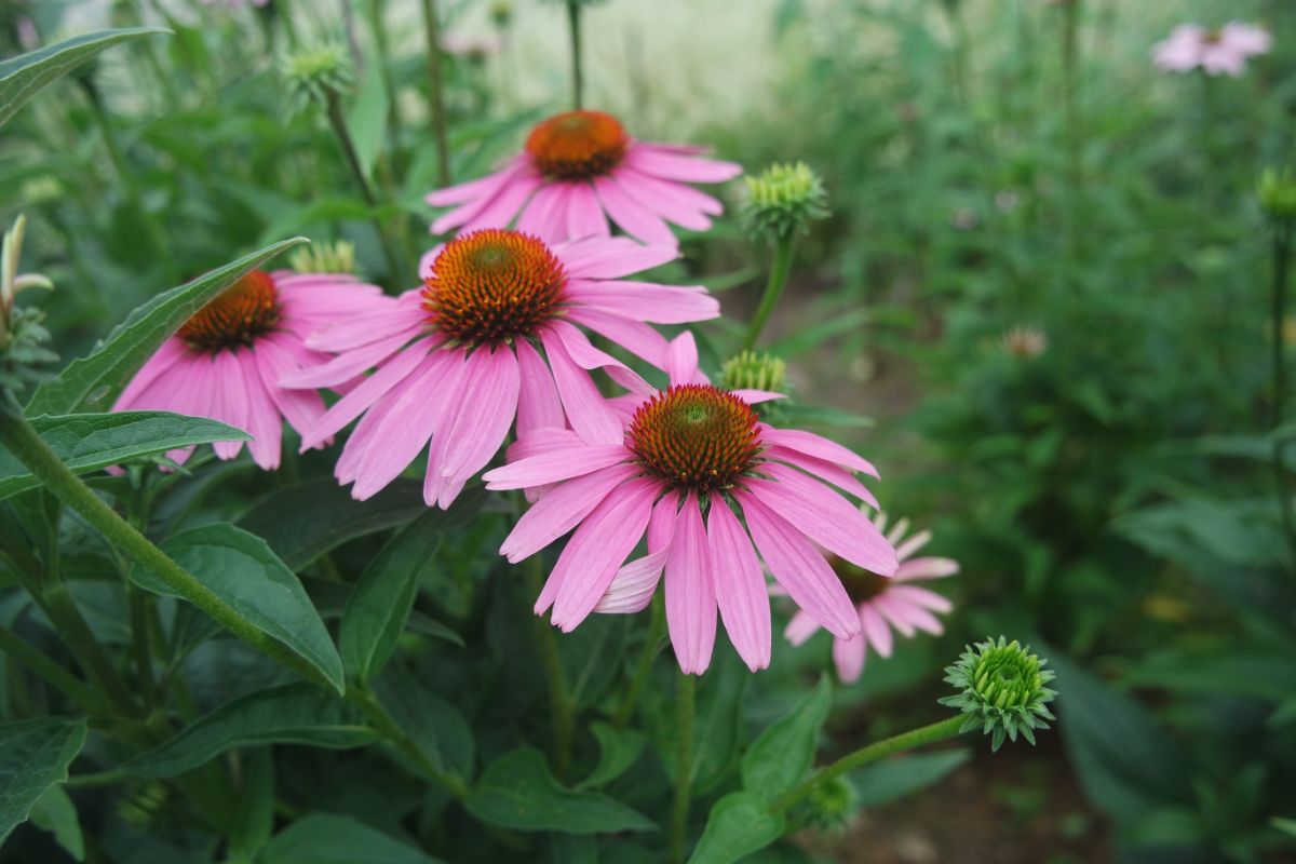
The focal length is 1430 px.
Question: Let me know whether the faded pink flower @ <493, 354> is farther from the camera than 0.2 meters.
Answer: yes

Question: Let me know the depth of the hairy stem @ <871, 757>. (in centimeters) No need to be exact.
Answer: It's about 31 centimeters away.

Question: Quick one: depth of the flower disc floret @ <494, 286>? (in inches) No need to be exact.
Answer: It's about 12 inches away.

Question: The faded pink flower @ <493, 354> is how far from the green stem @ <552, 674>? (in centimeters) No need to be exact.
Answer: Straight line: 8 centimeters.

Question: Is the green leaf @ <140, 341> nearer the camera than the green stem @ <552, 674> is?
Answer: yes

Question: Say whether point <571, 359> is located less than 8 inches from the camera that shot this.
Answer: no

